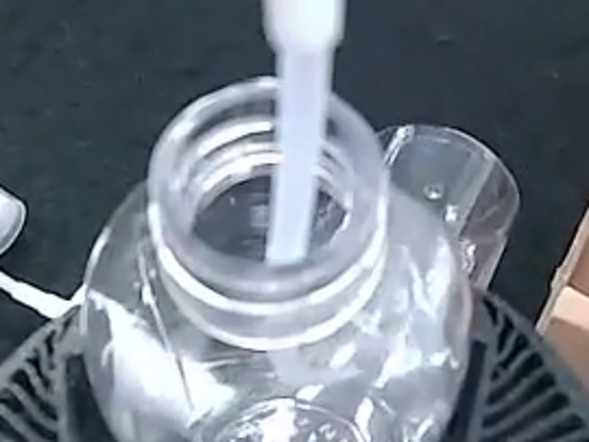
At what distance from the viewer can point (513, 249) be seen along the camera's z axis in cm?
25.7

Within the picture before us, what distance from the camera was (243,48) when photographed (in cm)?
29.2

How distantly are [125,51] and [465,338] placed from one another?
20.1 centimetres

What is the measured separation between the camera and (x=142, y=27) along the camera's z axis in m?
0.294

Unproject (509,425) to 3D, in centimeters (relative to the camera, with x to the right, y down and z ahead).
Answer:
(2.2, 2.1, 10.1)

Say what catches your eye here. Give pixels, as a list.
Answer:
- upright clear bottle [273,360]

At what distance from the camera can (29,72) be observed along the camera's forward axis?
28.3 centimetres

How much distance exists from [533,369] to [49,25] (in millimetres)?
222

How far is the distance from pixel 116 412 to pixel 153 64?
192 mm

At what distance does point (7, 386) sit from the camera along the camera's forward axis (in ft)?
0.355

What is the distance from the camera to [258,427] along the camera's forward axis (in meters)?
0.105

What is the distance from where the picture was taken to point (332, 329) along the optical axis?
0.100 metres

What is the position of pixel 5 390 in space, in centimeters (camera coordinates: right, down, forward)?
(-3.0, 1.8, 10.7)

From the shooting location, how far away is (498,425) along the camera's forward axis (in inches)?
4.01
